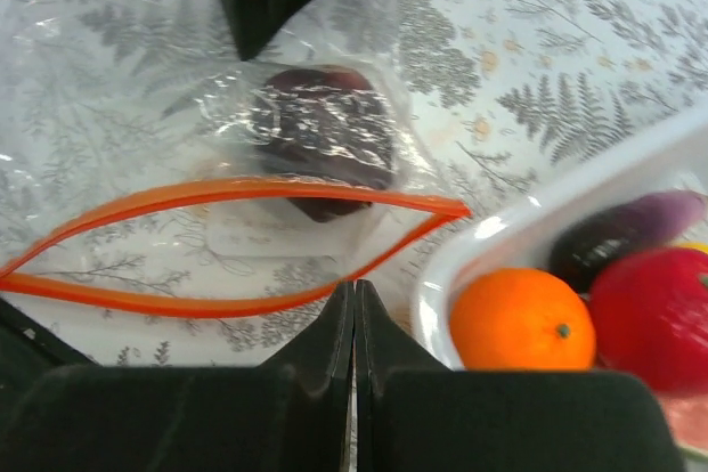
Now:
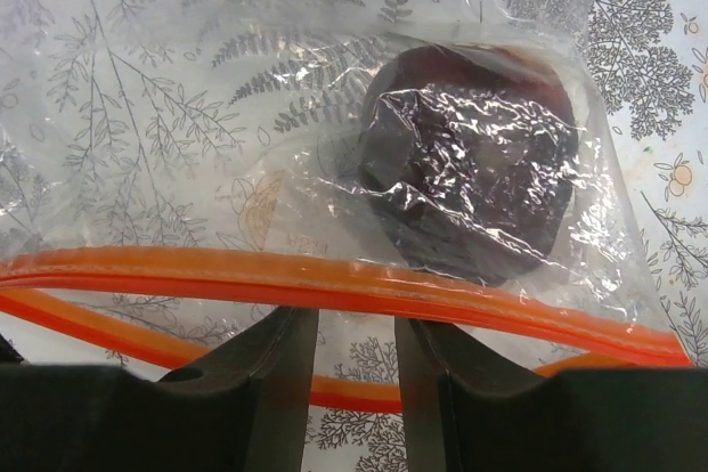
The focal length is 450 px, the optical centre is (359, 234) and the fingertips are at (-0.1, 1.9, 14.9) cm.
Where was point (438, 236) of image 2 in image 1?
[304, 166]
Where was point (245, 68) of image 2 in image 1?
[167, 97]
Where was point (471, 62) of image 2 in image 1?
[305, 70]
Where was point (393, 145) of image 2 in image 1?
[265, 116]
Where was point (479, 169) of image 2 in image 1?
[319, 121]
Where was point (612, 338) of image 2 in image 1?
[418, 201]
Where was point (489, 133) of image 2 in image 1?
[320, 102]
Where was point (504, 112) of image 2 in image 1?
[325, 89]
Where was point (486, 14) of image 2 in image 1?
[329, 41]
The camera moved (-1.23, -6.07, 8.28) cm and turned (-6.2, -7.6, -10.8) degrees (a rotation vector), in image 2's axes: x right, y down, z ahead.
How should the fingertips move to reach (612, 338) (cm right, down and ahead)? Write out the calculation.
In image 1: (418, 201)
Lens distortion: small
Without the rotation = (418, 201) rotated by (6.2, 7.6, 10.8) degrees = (491, 168)
Parallax in y = 168 − 338 = -170 px
Pixels from centre = 168 − 234 = -66 px
Depth = (focal length × move down − pixels from centre × move ahead) ÷ parallax = (450 × (-6.07) − (-66) × 8.28) ÷ (-170) = (-2731.5 − (-546.48)) ÷ (-170) = -2185.02 ÷ (-170) = 12.9 cm
Right of the camera = (x − centre x) × depth ÷ focal length = (612 − 359) × 12.9 ÷ 450 = 7.3 cm
Down from the camera = (y − centre y) × depth ÷ focal length = (338 − 234) × 12.9 ÷ 450 = 3.0 cm
From the fingertips = (right, down, depth) − fingertips = (7.3, 3.0, 12.9) − (-0.1, 1.9, 14.9) = (7.4, 1.1, -2.0) cm
Would the fingertips close on that exact spot? no
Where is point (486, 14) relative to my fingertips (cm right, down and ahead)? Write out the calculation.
In image 1: (329, 41)
Lens distortion: small
Without the rotation = (329, 41) rotated by (6.2, 7.6, 10.8) degrees = (432, -17)
Parallax in x = 432 − 486 = -54 px
Pixels from centre = 432 − 359 = 73 px
Depth = (focal length × move right − pixels from centre × move ahead) ÷ parallax = (450 × (-1.23) − 73 × 8.28) ÷ (-54) = (-553.5 − 604.44) ÷ (-54) = -1157.94 ÷ (-54) = 21.4 cm
Right of the camera = (x − centre x) × depth ÷ focal length = (486 − 359) × 21.4 ÷ 450 = 6.0 cm
Down from the camera = (y − centre y) × depth ÷ focal length = (14 − 234) × 21.4 ÷ 450 = -10.5 cm
From the fingertips = (right, down, depth) − fingertips = (6.0, -10.5, 21.4) − (-0.1, 1.9, 14.9) = (6.1, -12.4, 6.5) cm
Would the fingertips close on that exact spot? no
